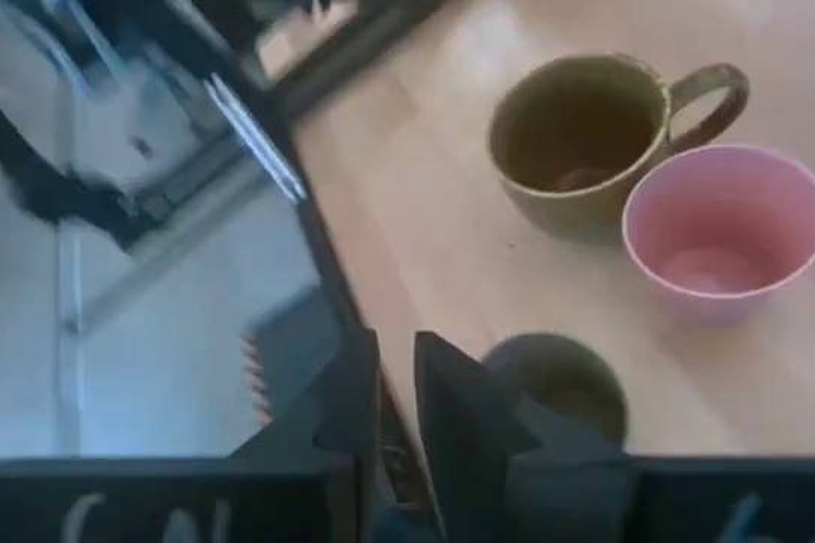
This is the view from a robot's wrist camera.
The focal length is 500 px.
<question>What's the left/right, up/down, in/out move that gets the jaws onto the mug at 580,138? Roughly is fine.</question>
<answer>In the end effector's own frame, reaching the mug at 580,138 takes a move of 15 centimeters to the right, 2 centimeters up and 27 centimeters forward.</answer>
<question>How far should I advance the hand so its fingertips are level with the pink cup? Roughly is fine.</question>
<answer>The approach-axis offset between the TCP and the pink cup is 18 centimeters.</answer>
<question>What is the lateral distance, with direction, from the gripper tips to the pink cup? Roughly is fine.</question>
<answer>I need to move sideways to line up with the pink cup, and the move is 20 centimeters to the right.</answer>
